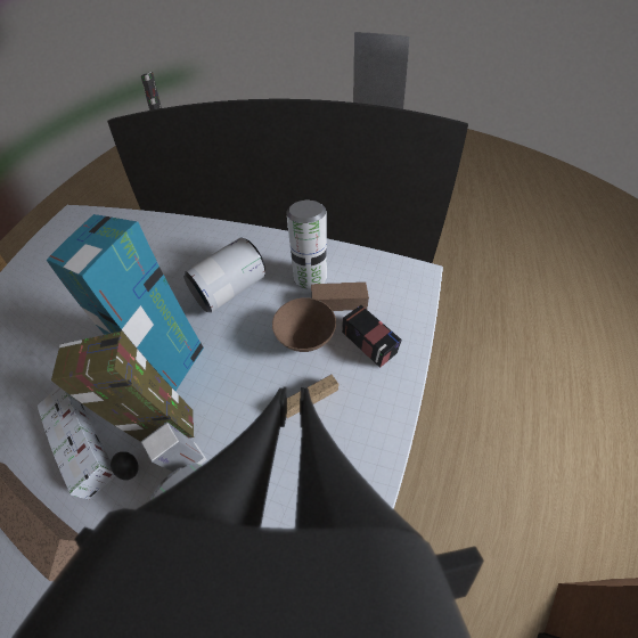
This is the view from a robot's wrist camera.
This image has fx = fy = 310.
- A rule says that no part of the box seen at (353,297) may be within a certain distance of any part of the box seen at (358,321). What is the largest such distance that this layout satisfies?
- 1.8 cm.
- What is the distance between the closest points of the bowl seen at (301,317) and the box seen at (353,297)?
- 0.9 cm.
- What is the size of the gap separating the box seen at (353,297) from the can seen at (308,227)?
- 1.2 cm.
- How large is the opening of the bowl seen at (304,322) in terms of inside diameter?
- 8.0 cm.
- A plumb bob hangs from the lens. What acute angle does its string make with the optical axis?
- 37°.
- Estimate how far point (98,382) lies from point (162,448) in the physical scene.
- 9.2 cm.
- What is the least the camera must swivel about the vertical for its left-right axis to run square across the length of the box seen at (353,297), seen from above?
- 90°.
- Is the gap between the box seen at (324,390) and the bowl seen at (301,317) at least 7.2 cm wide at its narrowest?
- No.
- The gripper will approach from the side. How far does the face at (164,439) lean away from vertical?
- 90°.
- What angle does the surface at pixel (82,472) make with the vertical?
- 89°.
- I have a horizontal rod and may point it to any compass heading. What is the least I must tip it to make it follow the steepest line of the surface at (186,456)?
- 90°.
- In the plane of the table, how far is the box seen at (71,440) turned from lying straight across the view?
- 43°.
